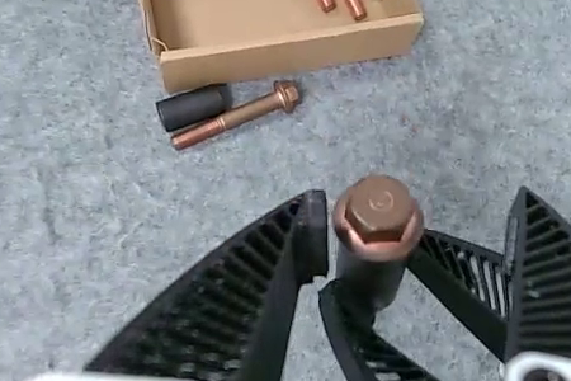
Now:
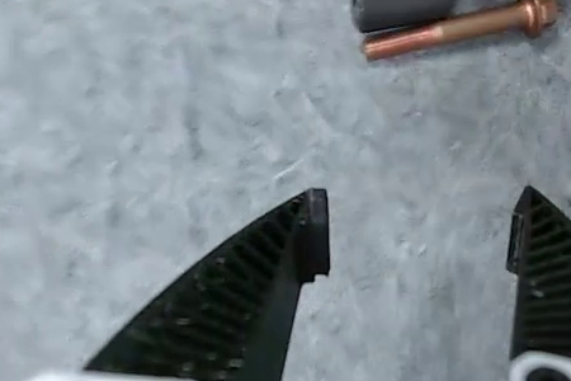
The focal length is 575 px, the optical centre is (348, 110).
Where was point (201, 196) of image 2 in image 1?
[59, 273]
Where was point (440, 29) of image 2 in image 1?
[222, 119]
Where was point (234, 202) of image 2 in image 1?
[89, 268]
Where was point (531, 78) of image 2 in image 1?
[296, 140]
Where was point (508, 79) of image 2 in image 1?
[281, 143]
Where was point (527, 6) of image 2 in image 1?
[280, 92]
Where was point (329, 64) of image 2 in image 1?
[150, 158]
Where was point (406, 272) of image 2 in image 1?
hidden
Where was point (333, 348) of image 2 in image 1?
hidden
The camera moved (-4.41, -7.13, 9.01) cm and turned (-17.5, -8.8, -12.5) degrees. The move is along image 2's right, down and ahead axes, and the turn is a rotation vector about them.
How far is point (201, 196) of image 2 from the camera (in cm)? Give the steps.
In image 1: (59, 273)
Lens distortion: small
With the camera's turn undone = (59, 273) rotated by (17.5, 8.8, 12.5) degrees = (160, 39)
Parallax in y = 39 - 196 = -157 px
Pixels from centre = 39 - 110 = -71 px
Depth = (focal length · move down - pixels from centre · move ahead) / parallax = (575 · (-7.13) - (-71) · 9.01) / (-157) = (-4099.75 - (-639.71)) / (-157) = -3460.04 / (-157) = 22.0 cm
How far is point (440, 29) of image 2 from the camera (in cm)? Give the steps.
In image 1: (222, 119)
Lens distortion: small
With the camera's turn undone = (222, 119) rotated by (17.5, 8.8, 12.5) degrees = (329, -78)
Parallax in x = 329 - 440 = -111 px
Pixels from centre = 329 - 348 = -19 px
Depth = (focal length · move right - pixels from centre · move ahead) / parallax = (575 · (-4.41) - (-19) · 9.01) / (-111) = (-2535.75 - (-171.19)) / (-111) = -2364.56 / (-111) = 21.3 cm
